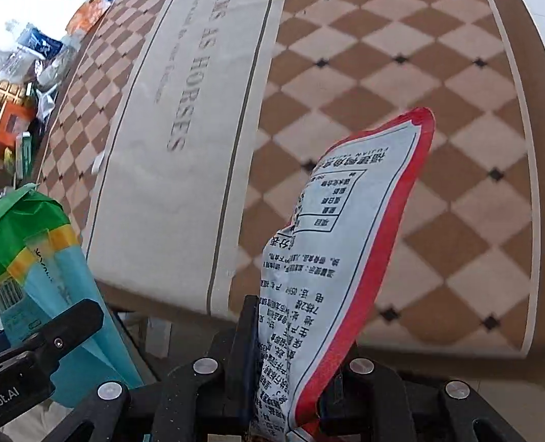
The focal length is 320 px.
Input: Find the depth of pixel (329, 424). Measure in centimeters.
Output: 6.3
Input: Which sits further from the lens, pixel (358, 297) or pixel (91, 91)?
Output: pixel (91, 91)
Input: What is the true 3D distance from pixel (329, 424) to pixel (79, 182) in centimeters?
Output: 51.8
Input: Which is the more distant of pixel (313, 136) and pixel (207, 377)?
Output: pixel (313, 136)
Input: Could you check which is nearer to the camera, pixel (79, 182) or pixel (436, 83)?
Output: pixel (436, 83)
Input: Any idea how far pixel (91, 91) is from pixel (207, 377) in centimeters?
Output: 63.3
